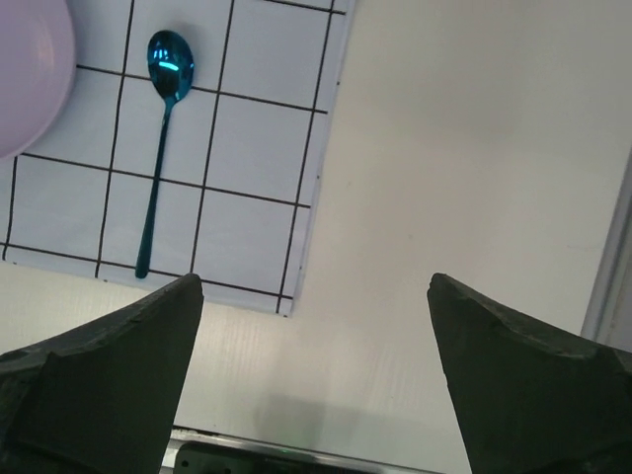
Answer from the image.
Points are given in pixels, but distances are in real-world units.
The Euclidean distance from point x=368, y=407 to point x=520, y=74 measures 0.327 meters.
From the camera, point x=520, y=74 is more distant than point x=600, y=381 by 0.268 meters.
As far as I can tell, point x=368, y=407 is 0.360 meters from the camera.
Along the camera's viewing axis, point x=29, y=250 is 0.342 meters out.
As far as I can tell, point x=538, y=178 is 0.338 meters from the camera.
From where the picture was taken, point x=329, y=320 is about 0.351 meters away.
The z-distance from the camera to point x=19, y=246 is 0.342 meters.
